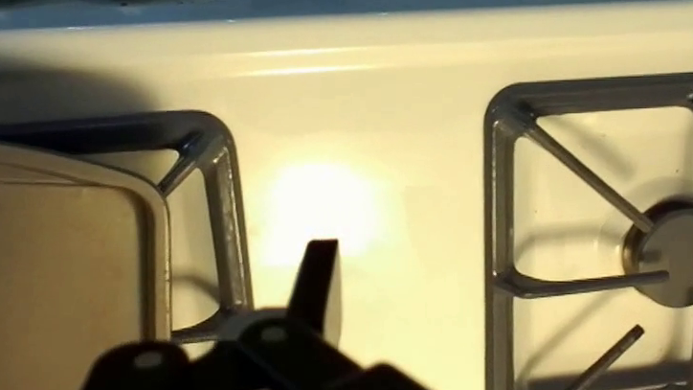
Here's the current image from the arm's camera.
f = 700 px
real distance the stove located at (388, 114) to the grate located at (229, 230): 10.9 cm
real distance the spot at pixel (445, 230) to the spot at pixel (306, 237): 8.2 cm
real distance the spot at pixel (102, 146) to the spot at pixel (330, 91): 12.1 cm
